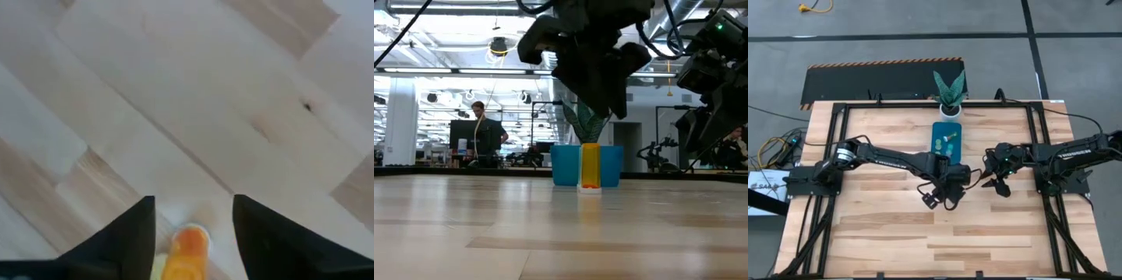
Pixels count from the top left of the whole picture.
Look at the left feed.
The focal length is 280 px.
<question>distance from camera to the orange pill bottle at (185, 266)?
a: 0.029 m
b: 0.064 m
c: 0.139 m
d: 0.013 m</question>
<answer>c</answer>
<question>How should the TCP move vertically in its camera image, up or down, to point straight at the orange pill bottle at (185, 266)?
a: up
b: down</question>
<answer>b</answer>
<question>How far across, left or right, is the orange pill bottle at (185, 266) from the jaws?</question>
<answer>Left 0.003 m.</answer>
